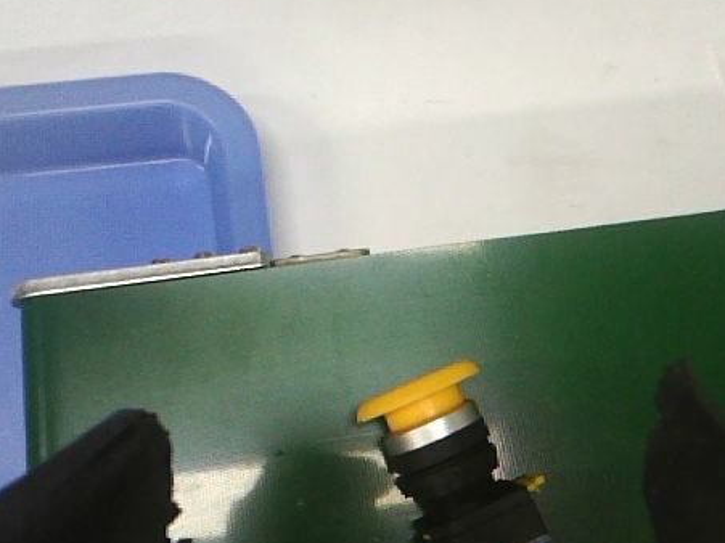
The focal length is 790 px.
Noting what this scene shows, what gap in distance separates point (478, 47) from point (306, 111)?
0.08 m

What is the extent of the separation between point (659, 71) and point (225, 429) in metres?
0.25

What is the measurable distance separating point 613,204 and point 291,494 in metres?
0.19

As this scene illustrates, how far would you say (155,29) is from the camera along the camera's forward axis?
1.144 ft

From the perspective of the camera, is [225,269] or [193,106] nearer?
[225,269]

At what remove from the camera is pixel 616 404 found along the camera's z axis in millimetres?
245

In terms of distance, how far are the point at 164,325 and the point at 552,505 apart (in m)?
0.13

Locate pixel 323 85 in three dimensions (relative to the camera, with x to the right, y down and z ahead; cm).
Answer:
(-1.7, -8.1, 34.6)

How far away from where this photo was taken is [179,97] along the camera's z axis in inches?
12.07

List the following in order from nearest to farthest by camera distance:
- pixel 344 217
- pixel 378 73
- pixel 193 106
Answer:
pixel 193 106, pixel 344 217, pixel 378 73

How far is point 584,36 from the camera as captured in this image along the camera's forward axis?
1.170 ft

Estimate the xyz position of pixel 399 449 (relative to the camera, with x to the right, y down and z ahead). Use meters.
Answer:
(0.011, 0.051, 0.225)

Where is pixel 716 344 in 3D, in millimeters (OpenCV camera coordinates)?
(115, 24, 250)

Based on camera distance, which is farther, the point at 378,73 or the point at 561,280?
the point at 378,73

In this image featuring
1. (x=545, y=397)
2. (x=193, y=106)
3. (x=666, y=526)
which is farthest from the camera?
(x=193, y=106)

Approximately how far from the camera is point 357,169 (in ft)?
1.10

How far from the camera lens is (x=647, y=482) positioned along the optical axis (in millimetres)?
108

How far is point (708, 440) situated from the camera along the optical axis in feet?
0.30

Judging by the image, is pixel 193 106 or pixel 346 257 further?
pixel 193 106

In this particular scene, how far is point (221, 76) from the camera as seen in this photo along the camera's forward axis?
0.34 m

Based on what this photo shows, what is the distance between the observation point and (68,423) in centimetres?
24.2

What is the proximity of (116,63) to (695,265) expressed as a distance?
0.25 metres

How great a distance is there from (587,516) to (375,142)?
0.18 meters
